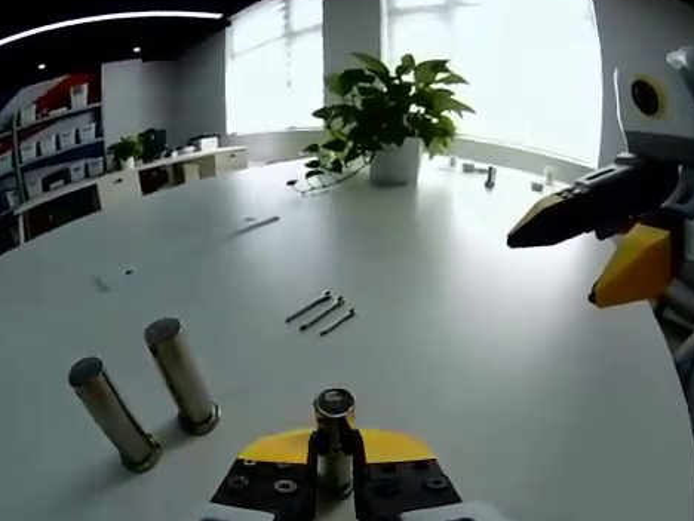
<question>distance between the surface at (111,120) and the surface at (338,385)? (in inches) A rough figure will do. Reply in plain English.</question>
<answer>Taking depth into account, the surface at (111,120) and the surface at (338,385) are 220 inches apart.</answer>
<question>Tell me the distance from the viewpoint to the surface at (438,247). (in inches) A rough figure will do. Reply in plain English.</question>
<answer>The distance from the camera to the surface at (438,247) comes out to 16 inches.</answer>
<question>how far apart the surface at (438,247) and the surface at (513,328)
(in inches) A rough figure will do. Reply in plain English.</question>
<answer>The distance of the surface at (438,247) from the surface at (513,328) is about 7 inches.</answer>
